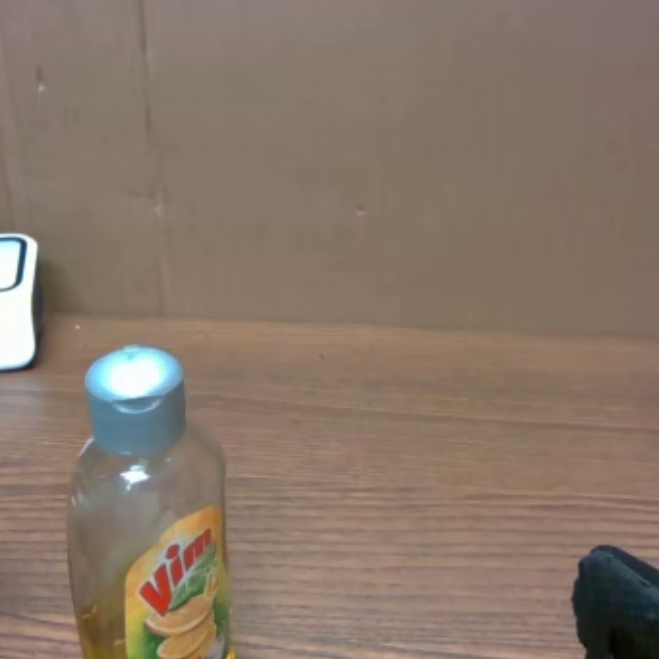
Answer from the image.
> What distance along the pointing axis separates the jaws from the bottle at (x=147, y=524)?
9.0 centimetres
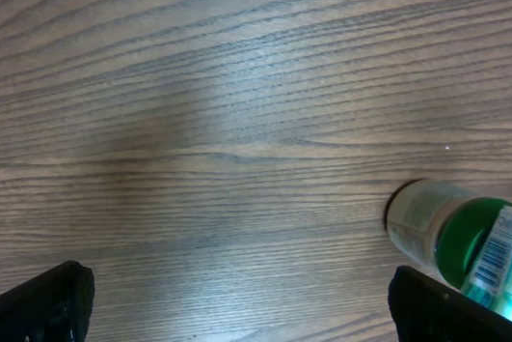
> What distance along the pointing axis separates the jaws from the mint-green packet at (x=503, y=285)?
4.9 centimetres
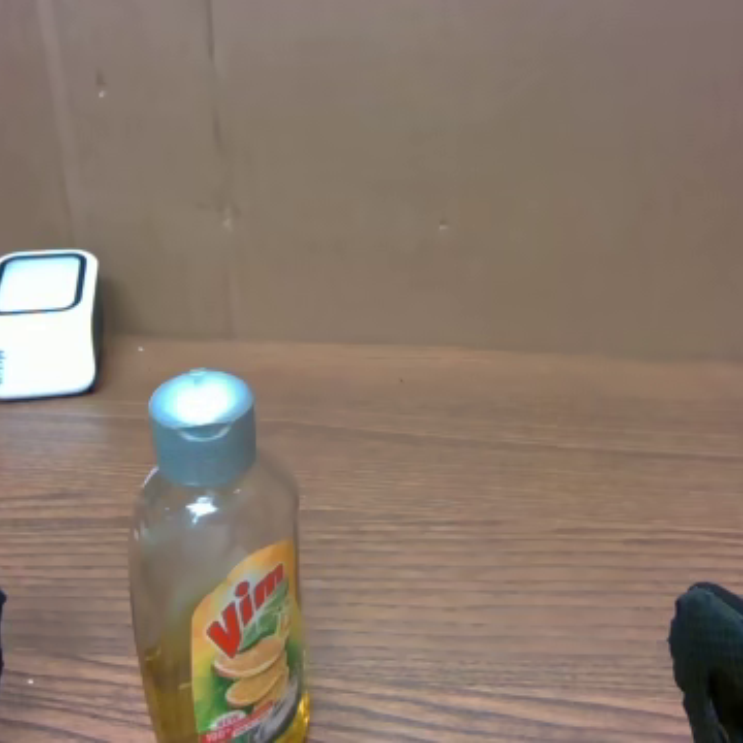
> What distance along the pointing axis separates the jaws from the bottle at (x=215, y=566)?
9.0 centimetres
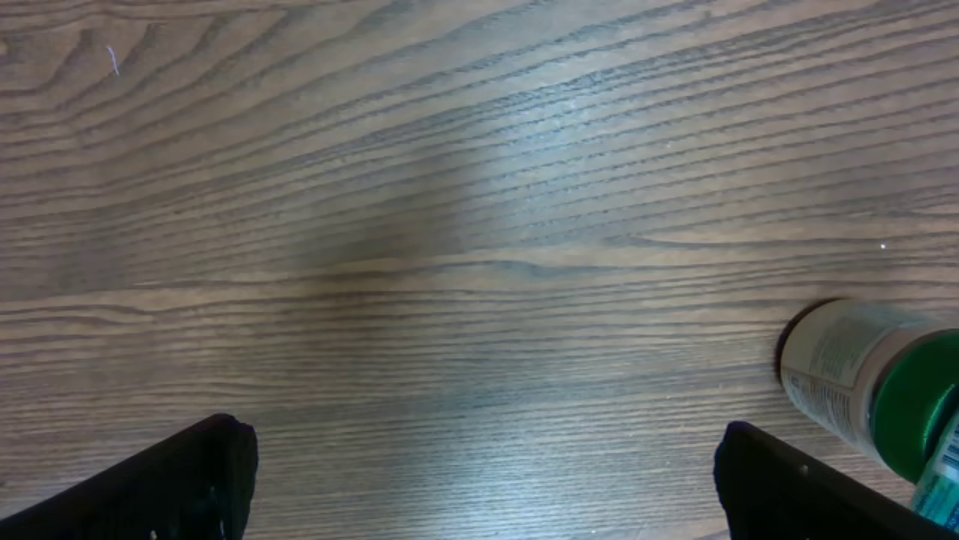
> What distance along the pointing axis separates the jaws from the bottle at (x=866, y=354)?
9.5 centimetres
